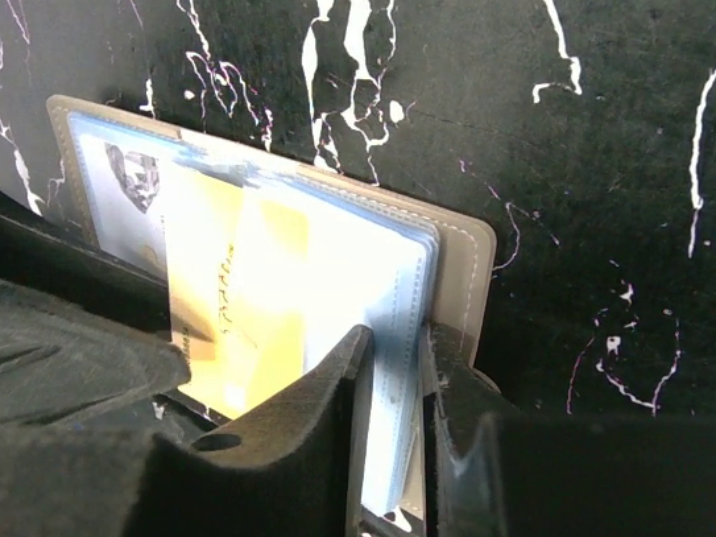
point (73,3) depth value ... 0.189 metres
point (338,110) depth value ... 0.143 metres
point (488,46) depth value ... 0.114 metres
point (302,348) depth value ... 0.170 metres
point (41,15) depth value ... 0.201 metres
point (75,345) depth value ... 0.164 metres
